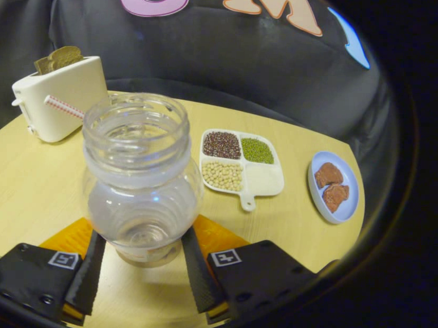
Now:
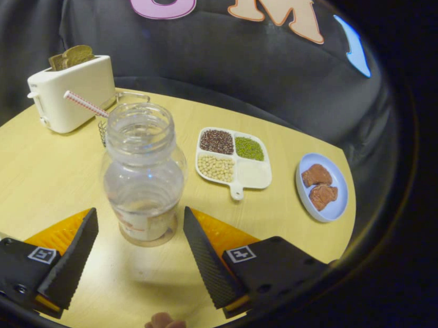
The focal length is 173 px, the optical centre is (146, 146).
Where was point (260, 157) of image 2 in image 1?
[270, 160]
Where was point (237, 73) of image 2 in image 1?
[236, 69]
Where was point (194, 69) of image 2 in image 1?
[191, 67]
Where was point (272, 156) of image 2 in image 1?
[282, 158]
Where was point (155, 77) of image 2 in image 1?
[150, 78]
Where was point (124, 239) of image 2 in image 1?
[123, 260]
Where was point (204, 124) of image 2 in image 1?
[206, 126]
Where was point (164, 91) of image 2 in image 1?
[160, 92]
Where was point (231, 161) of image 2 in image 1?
[238, 166]
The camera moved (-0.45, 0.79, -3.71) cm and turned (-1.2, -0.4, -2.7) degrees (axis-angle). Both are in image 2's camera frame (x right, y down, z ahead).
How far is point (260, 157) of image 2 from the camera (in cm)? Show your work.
Same point in image 1: (270, 160)
Lens distortion: too large to triangulate
Depth ≈ 27.8 cm
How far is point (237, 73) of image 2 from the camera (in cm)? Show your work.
Same point in image 1: (236, 69)
Lens distortion: too large to triangulate
Depth ≈ 45.2 cm
